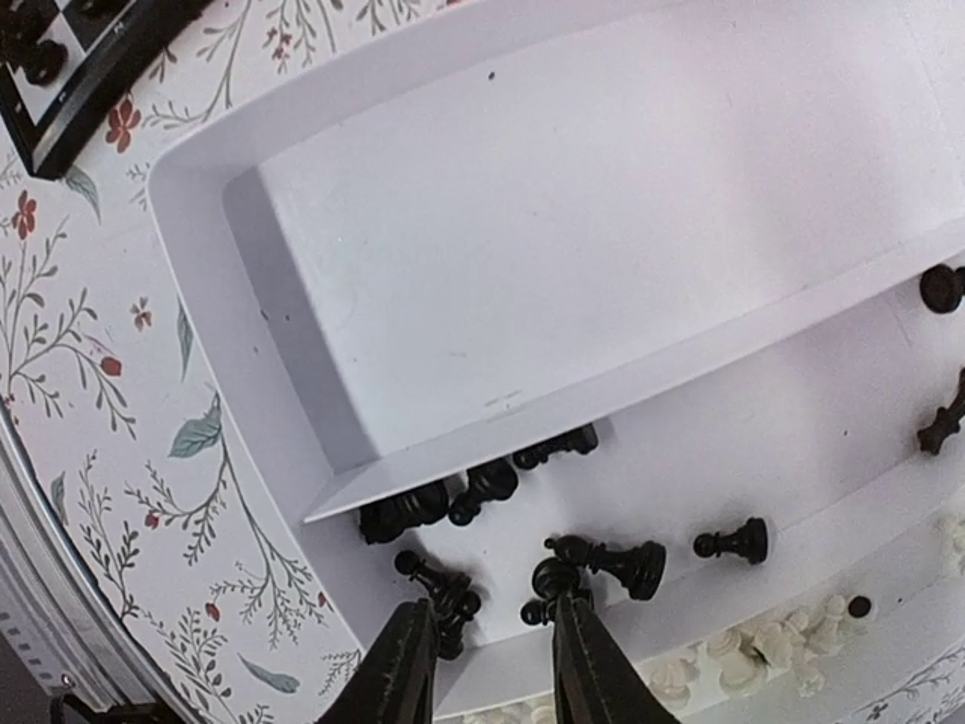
How much does the wrist need to advance for the fingertips to be even with the white compartmented tray seen at (510, 222)?
Options: 5.2 centimetres | 8.1 centimetres
8.1 centimetres
what in-plane offset gets the end effector aligned with the white compartmented tray seen at (510, 222) in the wrist cam view
Options: right 0.6 centimetres and down 6.2 centimetres | right 0.6 centimetres and up 6.2 centimetres
right 0.6 centimetres and up 6.2 centimetres
